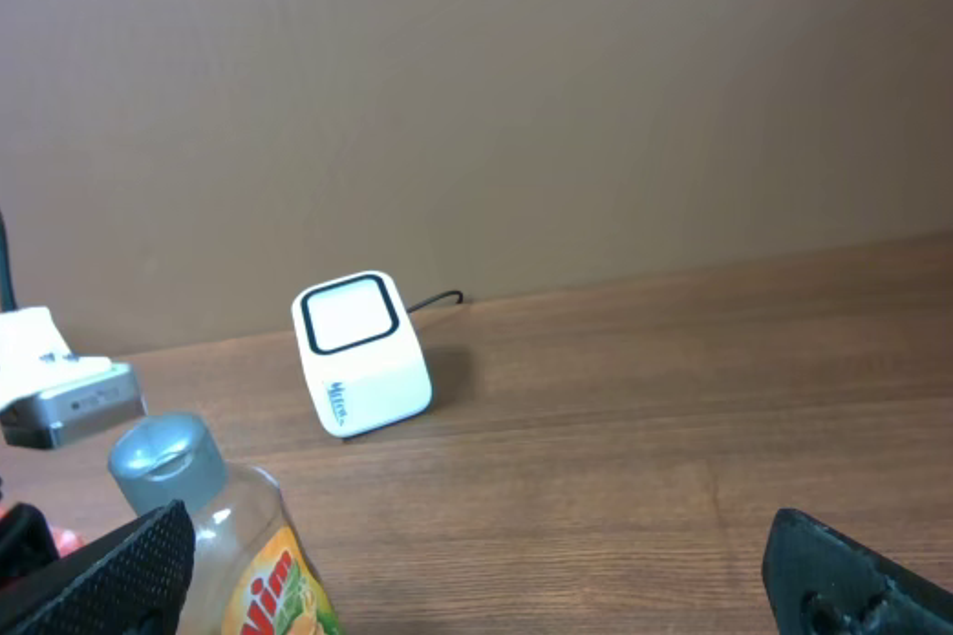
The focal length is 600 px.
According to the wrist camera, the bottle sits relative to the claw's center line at 105 mm down.
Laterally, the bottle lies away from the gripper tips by 79 mm to the left.
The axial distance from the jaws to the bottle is 74 mm.
